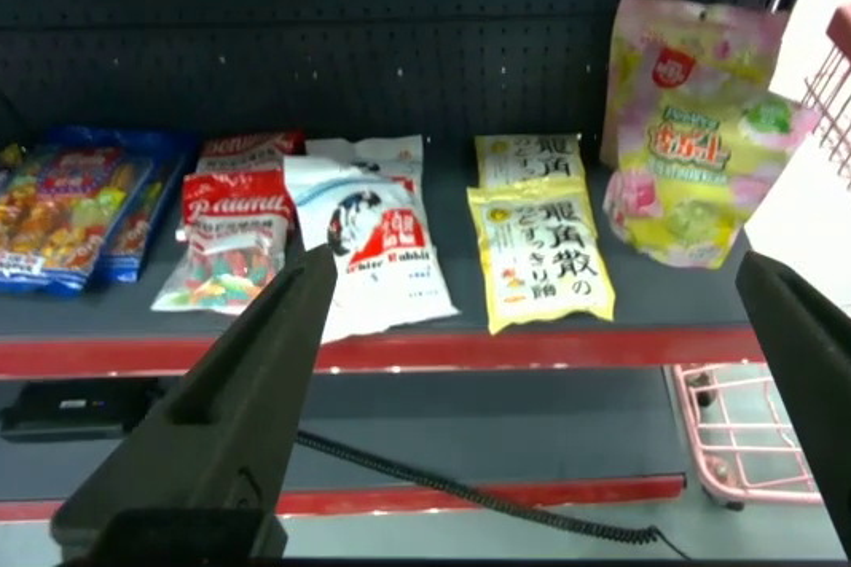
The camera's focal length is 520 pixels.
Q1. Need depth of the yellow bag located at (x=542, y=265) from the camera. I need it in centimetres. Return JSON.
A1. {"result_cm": 52.8}

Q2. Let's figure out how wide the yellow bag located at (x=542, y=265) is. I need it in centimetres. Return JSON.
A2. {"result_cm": 12.0}

